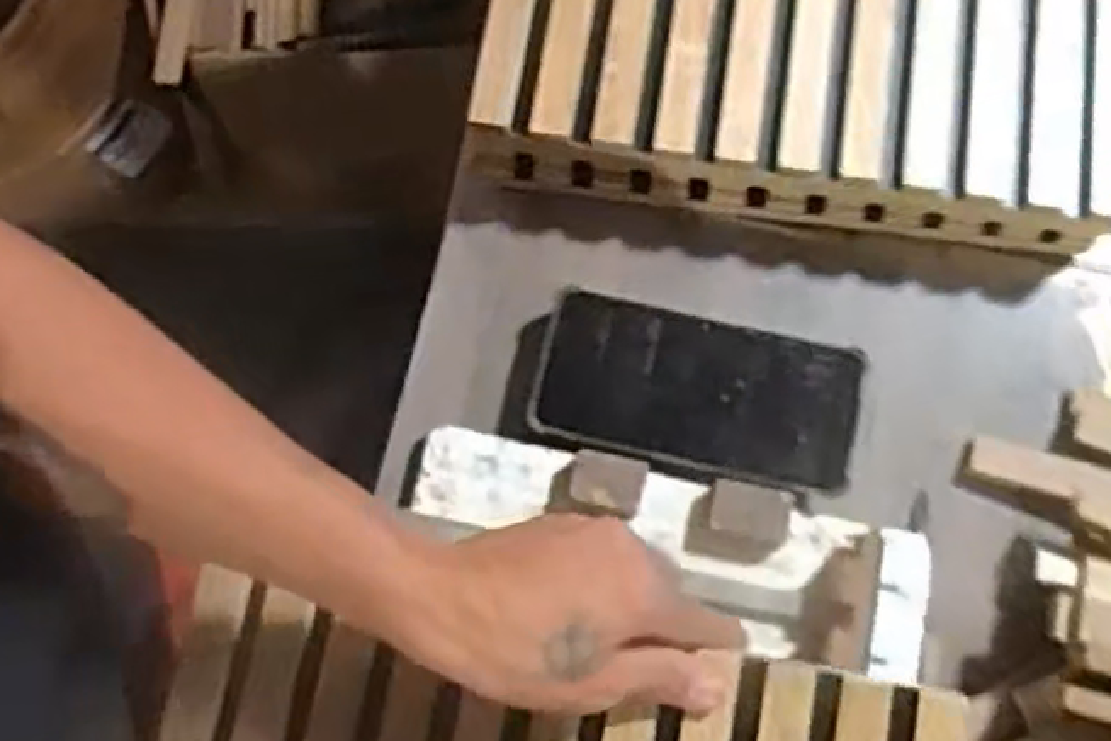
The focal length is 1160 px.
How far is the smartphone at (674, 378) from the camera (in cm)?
58.6
